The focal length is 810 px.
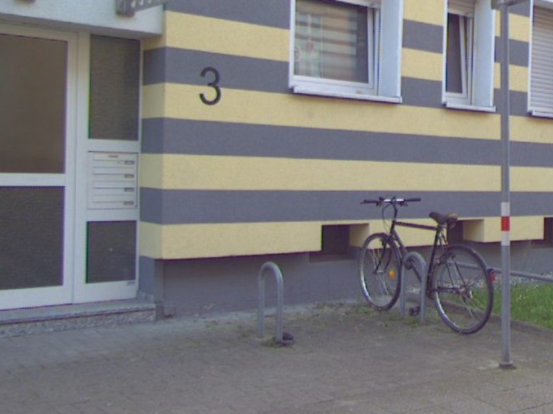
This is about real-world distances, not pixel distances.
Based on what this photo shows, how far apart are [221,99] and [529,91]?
388cm

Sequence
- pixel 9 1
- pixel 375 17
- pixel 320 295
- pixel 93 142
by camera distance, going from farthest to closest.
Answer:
pixel 375 17 > pixel 320 295 > pixel 93 142 > pixel 9 1

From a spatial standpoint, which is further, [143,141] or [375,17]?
[375,17]

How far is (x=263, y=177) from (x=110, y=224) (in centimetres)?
131

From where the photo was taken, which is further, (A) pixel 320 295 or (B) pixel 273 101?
(A) pixel 320 295

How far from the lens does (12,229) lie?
6613mm

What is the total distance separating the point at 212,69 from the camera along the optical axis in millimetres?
6934

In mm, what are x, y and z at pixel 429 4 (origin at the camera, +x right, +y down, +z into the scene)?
(1560, -1998, 8128)

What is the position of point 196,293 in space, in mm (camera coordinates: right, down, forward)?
(-650, 708, 7158)

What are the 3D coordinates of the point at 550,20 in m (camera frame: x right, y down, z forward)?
(3.35, -2.22, 9.53)

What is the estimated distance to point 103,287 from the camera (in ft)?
23.1

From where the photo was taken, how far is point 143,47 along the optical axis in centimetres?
709

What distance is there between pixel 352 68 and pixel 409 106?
69cm

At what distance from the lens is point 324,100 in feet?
24.8

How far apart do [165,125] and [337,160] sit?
1.71 metres

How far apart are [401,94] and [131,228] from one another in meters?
2.84

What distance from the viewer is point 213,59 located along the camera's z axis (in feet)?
22.7

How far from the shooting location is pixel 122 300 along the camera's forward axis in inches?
275

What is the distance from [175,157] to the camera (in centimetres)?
682

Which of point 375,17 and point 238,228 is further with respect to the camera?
point 375,17

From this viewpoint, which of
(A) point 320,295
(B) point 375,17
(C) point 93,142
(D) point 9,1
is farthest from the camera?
(B) point 375,17

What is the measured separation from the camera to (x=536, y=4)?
941 cm

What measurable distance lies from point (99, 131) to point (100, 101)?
0.78 feet
